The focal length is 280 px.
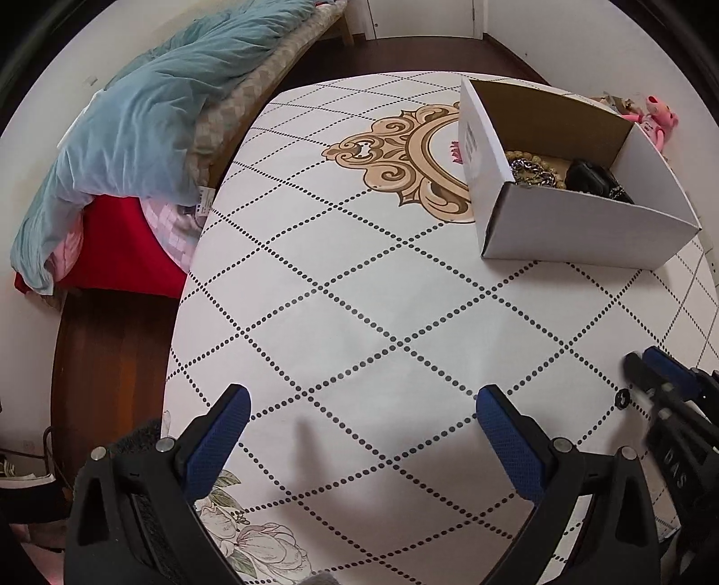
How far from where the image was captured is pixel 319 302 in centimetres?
17.3

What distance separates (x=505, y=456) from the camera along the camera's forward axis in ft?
0.258

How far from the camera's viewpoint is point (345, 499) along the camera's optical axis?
0.128 meters

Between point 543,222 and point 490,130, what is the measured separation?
57 mm

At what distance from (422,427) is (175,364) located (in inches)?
7.28

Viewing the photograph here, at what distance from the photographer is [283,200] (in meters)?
0.213

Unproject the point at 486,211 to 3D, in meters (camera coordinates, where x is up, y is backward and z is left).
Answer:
(0.053, -0.137, -0.070)

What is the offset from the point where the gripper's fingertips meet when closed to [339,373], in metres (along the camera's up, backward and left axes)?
(-0.004, -0.025, 0.012)

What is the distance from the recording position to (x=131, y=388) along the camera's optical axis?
2.248 ft

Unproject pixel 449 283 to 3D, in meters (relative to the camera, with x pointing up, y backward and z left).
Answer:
(0.013, -0.163, -0.054)

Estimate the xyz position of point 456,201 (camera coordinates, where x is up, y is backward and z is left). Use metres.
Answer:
(0.076, -0.183, -0.070)

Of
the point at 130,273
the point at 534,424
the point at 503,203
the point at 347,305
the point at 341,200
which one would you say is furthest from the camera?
the point at 130,273

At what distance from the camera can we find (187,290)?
20.0 centimetres

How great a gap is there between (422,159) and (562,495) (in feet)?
0.770

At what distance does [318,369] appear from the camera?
15.8 centimetres

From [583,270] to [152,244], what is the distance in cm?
54.3

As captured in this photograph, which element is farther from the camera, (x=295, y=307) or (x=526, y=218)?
(x=295, y=307)

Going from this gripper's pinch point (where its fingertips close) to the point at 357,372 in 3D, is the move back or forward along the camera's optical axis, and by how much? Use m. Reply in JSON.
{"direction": "forward", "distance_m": 0.024}

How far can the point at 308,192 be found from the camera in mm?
210

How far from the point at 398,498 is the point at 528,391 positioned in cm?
9.5

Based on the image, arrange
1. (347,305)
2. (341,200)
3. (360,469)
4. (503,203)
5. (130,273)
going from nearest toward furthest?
(503,203), (360,469), (347,305), (341,200), (130,273)

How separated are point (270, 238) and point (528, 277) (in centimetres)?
18.6

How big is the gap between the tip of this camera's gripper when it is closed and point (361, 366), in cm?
2.4

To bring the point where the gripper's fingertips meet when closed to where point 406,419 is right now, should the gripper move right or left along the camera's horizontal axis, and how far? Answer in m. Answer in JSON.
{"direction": "right", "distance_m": 0.025}

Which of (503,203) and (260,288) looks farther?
(260,288)

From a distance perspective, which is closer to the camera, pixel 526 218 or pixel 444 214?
pixel 526 218

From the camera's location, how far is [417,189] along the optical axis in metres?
0.193
